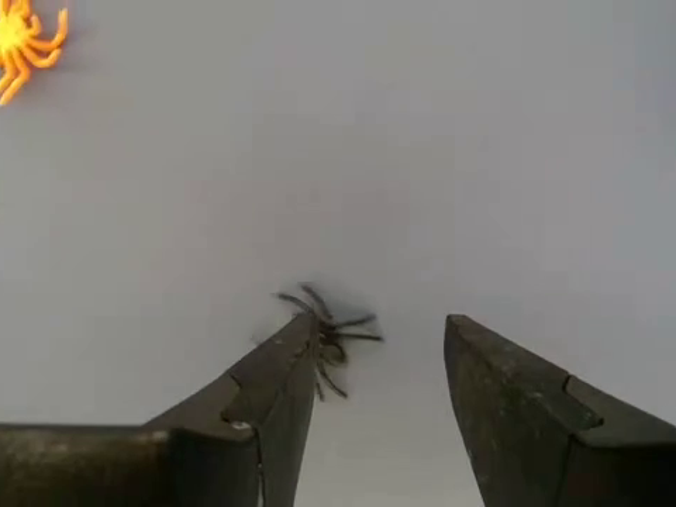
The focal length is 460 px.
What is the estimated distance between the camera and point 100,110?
0.427ft

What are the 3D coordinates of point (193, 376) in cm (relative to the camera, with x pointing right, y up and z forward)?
(-4.6, -3.9, 14.1)

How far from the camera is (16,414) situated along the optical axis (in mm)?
141

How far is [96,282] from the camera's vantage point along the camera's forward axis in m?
0.136

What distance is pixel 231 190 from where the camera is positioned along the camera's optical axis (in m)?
0.134

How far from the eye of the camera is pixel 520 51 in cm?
13.2

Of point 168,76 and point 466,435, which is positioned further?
point 168,76

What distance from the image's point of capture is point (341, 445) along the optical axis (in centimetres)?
14.6

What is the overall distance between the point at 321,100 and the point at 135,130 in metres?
0.055

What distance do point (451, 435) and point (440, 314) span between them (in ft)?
0.133

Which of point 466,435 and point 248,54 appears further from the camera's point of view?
point 248,54

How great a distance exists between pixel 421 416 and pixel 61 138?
5.45 inches

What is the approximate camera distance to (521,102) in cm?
13.4

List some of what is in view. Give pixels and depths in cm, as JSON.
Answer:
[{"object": "small black spider", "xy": [331, 335], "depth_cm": 14.1}, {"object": "orange spider", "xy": [6, 40], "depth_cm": 12.2}]

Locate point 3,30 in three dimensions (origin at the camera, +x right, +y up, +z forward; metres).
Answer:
(-0.093, 0.062, 0.122)

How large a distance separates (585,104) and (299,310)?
104 millimetres

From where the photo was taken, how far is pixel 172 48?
0.129 m
